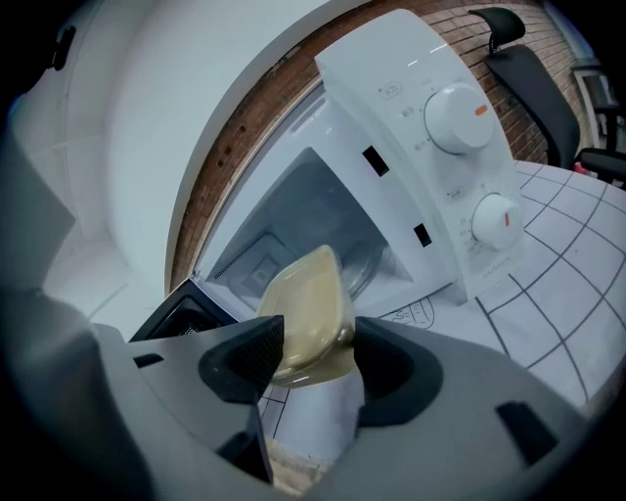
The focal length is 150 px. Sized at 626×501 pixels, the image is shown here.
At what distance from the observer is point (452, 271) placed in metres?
0.12

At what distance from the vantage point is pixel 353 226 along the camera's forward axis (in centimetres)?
38.3

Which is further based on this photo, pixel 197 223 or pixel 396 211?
pixel 197 223

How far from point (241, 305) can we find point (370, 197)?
28.6cm

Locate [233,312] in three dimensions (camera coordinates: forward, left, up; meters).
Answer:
(0.247, 0.157, -0.124)

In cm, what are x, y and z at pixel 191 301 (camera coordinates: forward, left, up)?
(20.5, 21.7, -9.5)

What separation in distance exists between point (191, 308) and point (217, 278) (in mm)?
74

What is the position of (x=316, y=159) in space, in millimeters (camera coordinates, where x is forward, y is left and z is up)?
(115, 0, 74)

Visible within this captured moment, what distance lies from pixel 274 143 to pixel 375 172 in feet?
0.28

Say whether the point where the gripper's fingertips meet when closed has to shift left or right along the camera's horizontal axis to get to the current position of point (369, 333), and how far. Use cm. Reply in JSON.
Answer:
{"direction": "right", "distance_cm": 3.7}

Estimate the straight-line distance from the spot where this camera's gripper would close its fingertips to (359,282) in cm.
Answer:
12.8

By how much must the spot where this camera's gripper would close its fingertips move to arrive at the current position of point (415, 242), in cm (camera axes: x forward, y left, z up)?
(1.6, -9.9, 5.8)

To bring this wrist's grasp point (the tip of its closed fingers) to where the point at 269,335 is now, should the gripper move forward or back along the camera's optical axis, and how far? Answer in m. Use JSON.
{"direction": "back", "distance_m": 0.031}

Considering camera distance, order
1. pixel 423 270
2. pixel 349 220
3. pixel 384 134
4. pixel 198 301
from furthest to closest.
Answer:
1. pixel 349 220
2. pixel 198 301
3. pixel 423 270
4. pixel 384 134

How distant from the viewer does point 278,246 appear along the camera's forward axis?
45.3cm

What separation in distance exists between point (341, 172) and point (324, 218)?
0.979ft

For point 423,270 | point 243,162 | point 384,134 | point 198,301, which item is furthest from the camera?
point 243,162

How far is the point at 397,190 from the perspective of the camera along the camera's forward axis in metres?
0.10

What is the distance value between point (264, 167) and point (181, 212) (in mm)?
908

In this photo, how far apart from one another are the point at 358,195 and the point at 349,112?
0.06 metres

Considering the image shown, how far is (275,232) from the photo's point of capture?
45.3cm

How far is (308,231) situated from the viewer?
438 millimetres

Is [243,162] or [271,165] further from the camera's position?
[243,162]

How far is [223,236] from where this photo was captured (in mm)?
166

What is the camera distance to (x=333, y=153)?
103 mm

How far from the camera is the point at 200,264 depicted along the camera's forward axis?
20.8 centimetres

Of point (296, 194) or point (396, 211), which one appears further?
point (296, 194)
